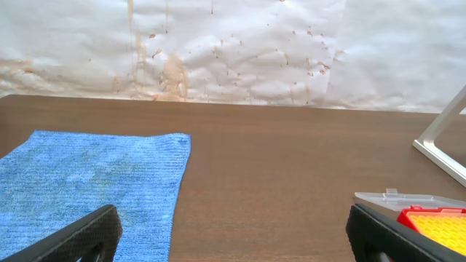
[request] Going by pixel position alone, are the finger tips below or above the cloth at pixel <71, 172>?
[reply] Below.
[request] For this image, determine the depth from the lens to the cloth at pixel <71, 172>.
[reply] 14.1 in.
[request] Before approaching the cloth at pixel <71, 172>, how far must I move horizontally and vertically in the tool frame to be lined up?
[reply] Left 9.9 in / down 5.5 in.
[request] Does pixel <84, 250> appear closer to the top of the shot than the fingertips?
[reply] No.
